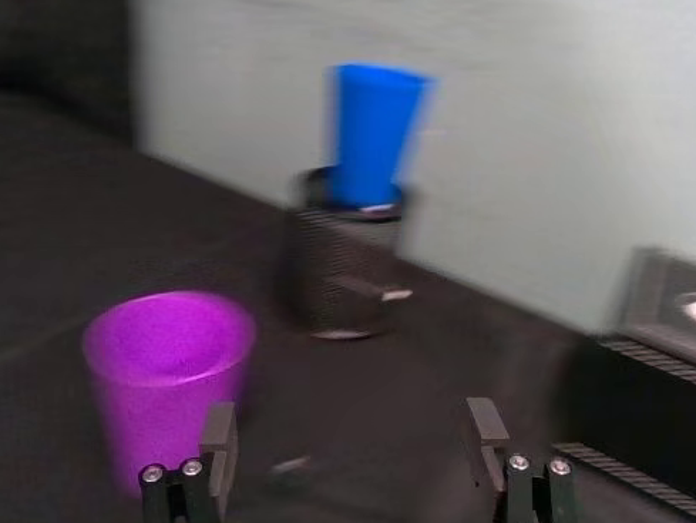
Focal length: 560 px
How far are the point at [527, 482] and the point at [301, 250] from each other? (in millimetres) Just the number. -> 260
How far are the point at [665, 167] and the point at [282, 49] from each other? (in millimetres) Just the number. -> 534
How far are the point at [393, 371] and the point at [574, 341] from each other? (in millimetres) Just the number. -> 157
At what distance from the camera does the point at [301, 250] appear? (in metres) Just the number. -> 0.381
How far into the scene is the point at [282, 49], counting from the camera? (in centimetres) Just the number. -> 82.9
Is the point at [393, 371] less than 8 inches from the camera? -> No.
